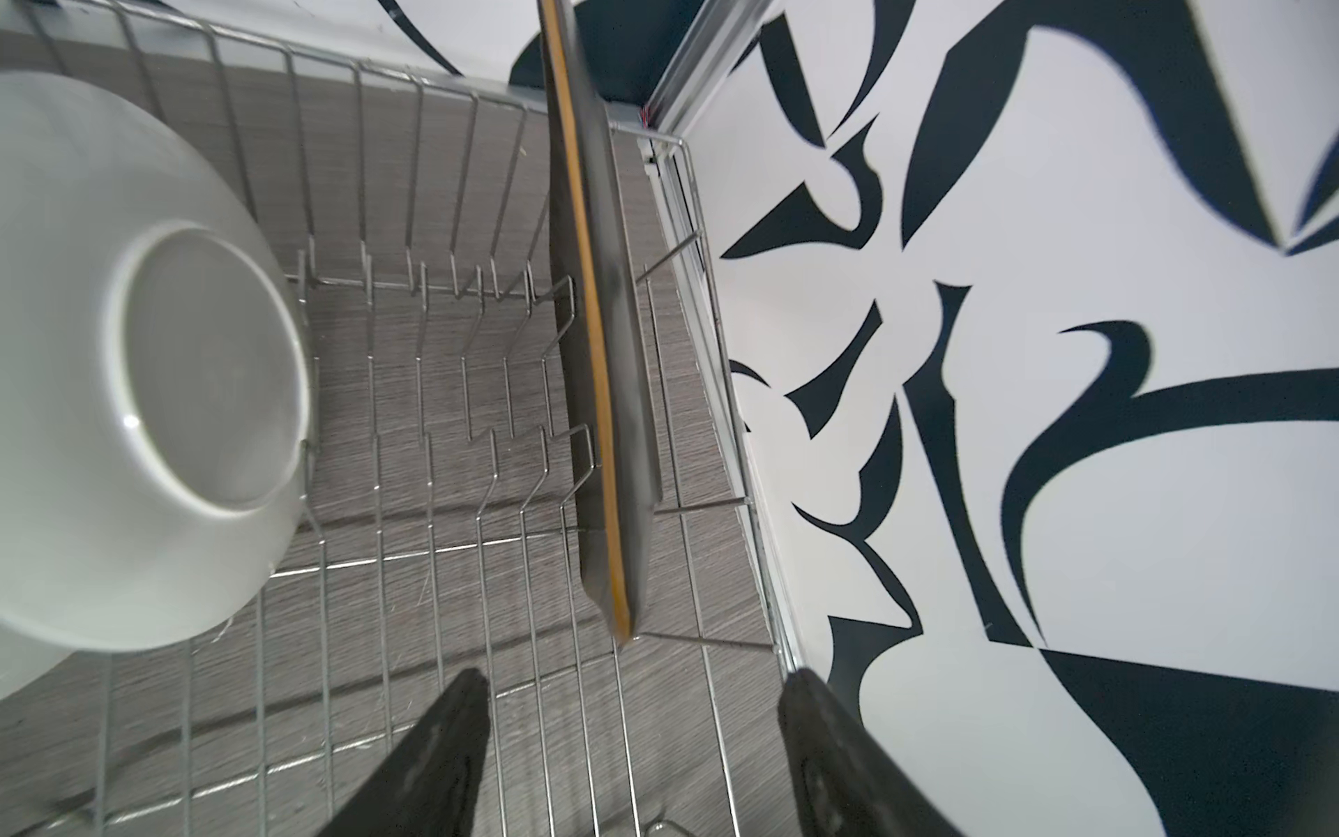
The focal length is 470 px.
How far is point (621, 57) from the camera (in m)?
0.409
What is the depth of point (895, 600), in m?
0.354
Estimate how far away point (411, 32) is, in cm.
34.0
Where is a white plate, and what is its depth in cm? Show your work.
Pixel: (155, 405)
Edges: (155, 120), (155, 646)
Span in the image = 646 - 120 = 526 px
Real span: about 17.2 cm
Distance from the camera = focal length * real span / span in the image = 470 * 17.2 / 526 = 15.4 cm
